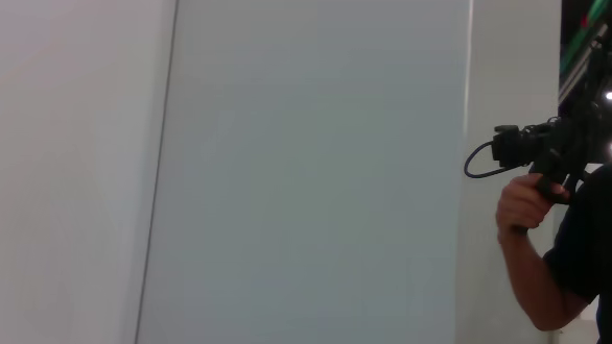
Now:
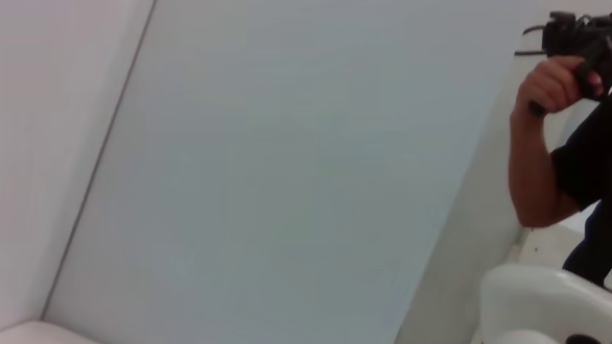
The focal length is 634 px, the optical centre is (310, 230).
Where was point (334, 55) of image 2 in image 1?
[315, 243]
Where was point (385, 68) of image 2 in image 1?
[361, 241]
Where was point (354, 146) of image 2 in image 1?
[356, 314]
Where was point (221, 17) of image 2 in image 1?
[212, 240]
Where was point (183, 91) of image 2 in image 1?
[195, 311]
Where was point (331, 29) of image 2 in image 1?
[306, 223]
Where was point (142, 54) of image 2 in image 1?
[154, 291]
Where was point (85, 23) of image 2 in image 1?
[99, 285]
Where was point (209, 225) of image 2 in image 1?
out of view
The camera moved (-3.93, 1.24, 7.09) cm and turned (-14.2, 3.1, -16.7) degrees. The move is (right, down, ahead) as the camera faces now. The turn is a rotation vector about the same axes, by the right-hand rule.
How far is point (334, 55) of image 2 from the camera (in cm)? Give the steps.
Same point in image 1: (315, 243)
Lens distortion: small
With the camera's turn undone = (315, 243) rotated by (14.2, -3.1, 16.7) degrees = (300, 81)
Shift in x = 300 - 334 = -34 px
Pixels from centre = 300 - 310 = -10 px
Depth = (focal length · move right - pixels from centre · move ahead) / shift = (634 · (-3.93) - (-10) · 7.09) / (-34) = (-2491.62 - (-70.9)) / (-34) = -2420.72 / (-34) = 71.2 cm
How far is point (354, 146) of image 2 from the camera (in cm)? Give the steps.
Same point in image 1: (356, 314)
Lens distortion: small
With the camera's turn undone = (356, 314) rotated by (14.2, -3.1, 16.7) degrees = (319, 163)
Shift in x = 319 - 354 = -35 px
Pixels from centre = 319 - 310 = 9 px
Depth = (focal length · move right - pixels from centre · move ahead) / shift = (634 · (-3.93) - 9 · 7.09) / (-35) = (-2491.62 - 63.81) / (-35) = -2555.43 / (-35) = 73.0 cm
